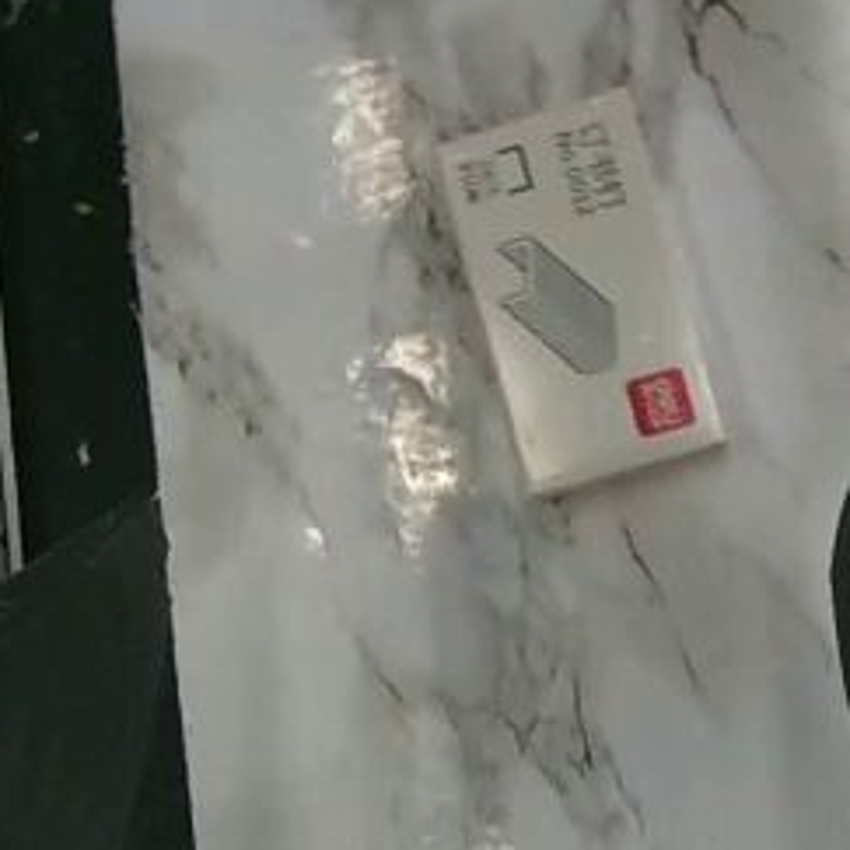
the small white box at column 578, row 337 depth estimate (cm) = 19.9
required jaw opening for the small white box at column 578, row 337 (cm) = 2.9
